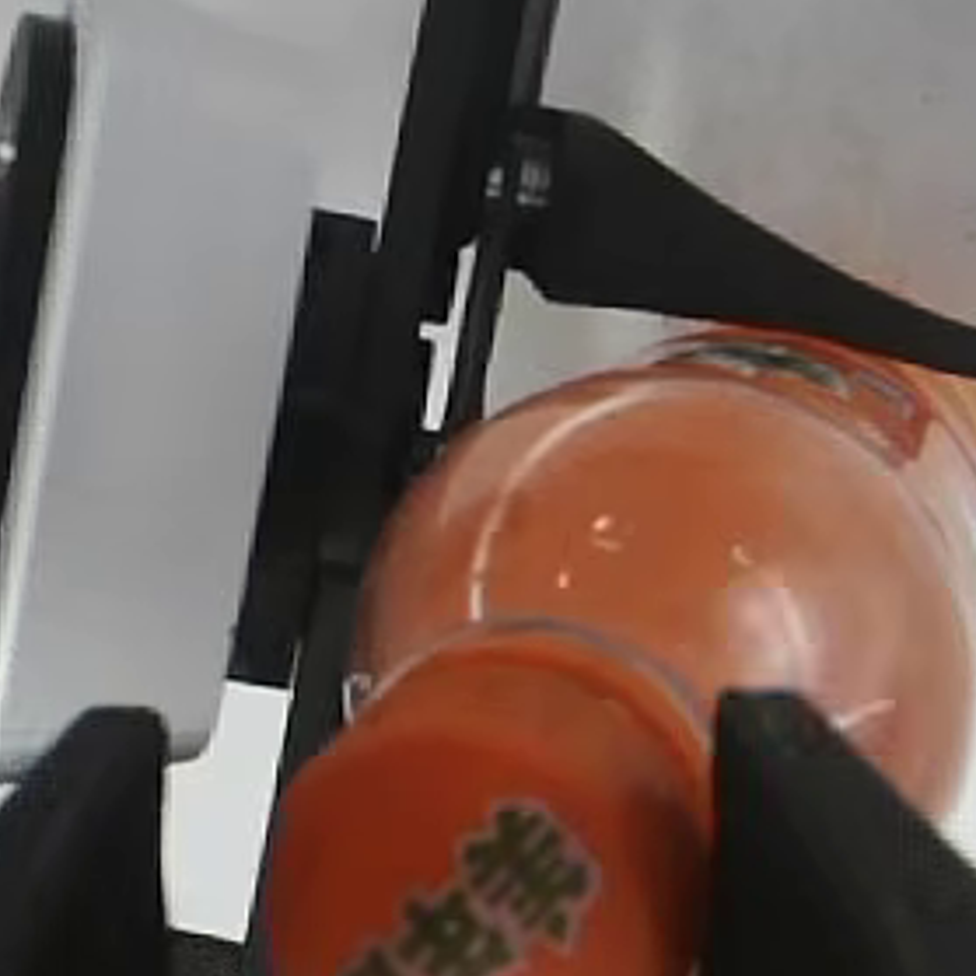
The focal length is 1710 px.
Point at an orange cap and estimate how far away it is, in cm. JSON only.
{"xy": [491, 855], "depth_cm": 11.1}
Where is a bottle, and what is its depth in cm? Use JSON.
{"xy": [739, 512], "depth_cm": 14.6}
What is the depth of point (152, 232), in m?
0.15
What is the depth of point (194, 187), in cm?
15.0
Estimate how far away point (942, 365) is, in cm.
24.2
